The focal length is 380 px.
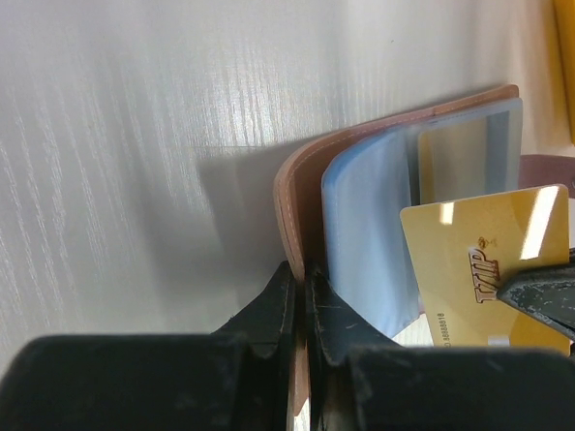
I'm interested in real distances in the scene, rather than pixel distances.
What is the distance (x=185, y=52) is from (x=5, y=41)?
0.140 feet

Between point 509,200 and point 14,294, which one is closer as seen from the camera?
point 14,294

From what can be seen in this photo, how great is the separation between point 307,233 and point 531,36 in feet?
0.54

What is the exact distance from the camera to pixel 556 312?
0.436 feet

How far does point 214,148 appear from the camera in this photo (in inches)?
4.86

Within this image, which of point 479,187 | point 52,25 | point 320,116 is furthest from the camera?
point 479,187

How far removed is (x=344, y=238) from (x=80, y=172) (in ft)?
0.26

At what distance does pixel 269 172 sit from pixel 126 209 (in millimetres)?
49

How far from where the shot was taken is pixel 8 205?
0.329 feet

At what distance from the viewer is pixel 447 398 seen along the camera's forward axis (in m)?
0.03

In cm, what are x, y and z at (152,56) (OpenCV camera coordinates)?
(-3.8, -4.5, 10.8)

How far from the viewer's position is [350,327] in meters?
0.08

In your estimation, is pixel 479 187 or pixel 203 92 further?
pixel 479 187

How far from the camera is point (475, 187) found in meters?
0.17

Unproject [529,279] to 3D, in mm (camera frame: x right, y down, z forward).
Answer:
(88, 23, 133)

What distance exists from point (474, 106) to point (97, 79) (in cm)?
15.3

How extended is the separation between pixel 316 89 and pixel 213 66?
0.04 metres

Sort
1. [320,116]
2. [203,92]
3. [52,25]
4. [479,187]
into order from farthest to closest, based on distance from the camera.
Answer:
1. [479,187]
2. [320,116]
3. [203,92]
4. [52,25]

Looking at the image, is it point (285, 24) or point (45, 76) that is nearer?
point (45, 76)

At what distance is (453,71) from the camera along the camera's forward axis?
0.17 meters

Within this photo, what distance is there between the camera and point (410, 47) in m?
0.15

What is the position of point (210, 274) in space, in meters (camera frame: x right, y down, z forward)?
(-0.027, 0.021, 0.133)

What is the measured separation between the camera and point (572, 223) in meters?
0.26
